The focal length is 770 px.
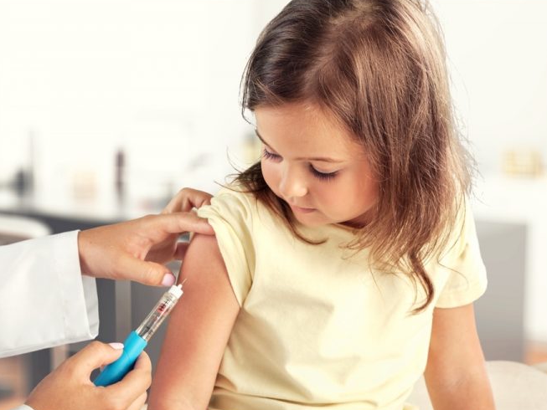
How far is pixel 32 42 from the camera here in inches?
176

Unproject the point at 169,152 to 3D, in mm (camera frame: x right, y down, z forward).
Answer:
(-647, -326, 4784)

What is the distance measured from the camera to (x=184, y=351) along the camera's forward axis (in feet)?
3.26

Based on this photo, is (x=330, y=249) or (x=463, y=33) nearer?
(x=330, y=249)

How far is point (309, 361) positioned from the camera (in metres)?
1.04

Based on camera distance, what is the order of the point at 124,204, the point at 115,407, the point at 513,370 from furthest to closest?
the point at 124,204 > the point at 513,370 > the point at 115,407

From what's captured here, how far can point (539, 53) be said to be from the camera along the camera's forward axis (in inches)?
165

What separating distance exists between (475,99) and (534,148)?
1.45 feet

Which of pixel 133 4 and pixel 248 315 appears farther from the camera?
pixel 133 4

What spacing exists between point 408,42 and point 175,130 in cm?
405

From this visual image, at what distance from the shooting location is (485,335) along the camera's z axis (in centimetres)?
242

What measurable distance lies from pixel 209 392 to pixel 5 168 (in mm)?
3887

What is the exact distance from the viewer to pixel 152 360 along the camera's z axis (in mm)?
1789

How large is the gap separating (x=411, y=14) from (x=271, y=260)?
367 mm

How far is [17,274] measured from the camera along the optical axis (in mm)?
1113

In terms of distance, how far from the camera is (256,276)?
1.02 m

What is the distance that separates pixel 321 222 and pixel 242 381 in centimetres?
24

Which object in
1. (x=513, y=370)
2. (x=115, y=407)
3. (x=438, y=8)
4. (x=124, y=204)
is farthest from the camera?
(x=438, y=8)

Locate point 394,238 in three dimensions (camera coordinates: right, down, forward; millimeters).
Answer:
(162, 45, 1030)

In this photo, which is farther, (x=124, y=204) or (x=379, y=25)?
(x=124, y=204)

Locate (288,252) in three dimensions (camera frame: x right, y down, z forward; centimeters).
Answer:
(2, 6, 104)

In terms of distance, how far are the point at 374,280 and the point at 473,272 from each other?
170mm

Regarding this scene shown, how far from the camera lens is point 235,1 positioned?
5.48 meters
